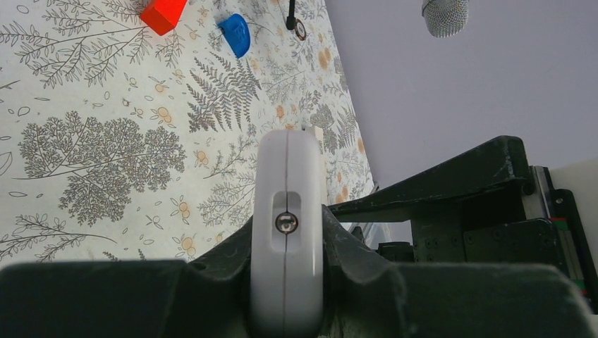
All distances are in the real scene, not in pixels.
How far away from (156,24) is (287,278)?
31.7 centimetres

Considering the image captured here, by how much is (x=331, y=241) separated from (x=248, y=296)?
0.108 ft

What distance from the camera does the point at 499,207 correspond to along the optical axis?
5.95 inches

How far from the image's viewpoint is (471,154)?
0.145 meters

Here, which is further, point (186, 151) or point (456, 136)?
point (456, 136)

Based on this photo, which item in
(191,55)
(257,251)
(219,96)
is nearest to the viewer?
(257,251)

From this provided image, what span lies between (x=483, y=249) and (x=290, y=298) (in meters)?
0.131

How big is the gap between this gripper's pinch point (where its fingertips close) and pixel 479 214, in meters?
0.098

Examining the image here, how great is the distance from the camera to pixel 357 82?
0.771m

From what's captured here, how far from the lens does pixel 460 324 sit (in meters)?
0.030

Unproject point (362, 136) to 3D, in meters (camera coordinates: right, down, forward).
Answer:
(0.169, -0.095, 0.820)

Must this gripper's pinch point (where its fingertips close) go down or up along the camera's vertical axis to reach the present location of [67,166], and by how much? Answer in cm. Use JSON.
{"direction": "up", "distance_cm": 2.3}

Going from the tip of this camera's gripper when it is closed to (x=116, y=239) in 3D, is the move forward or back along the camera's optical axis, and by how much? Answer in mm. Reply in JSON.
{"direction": "forward", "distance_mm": 96}

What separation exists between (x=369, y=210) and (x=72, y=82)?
0.243 metres

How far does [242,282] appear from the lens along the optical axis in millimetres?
65

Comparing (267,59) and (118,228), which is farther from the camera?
(267,59)

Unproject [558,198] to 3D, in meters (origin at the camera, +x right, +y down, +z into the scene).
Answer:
(0.113, 0.011, 0.132)

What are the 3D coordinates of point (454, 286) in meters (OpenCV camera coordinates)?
(0.017, 0.012, 0.032)

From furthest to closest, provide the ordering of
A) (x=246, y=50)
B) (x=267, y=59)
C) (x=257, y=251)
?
1. (x=267, y=59)
2. (x=246, y=50)
3. (x=257, y=251)

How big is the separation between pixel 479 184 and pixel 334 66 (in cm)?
61.5

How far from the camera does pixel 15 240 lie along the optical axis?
193mm

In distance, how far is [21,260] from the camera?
0.637 ft

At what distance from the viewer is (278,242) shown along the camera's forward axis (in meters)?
0.069

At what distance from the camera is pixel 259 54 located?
1.483 ft

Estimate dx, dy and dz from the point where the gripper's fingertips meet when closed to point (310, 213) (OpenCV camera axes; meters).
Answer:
(0.005, -0.009, -0.078)

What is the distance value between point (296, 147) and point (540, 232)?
0.387 feet

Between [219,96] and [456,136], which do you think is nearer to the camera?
[219,96]
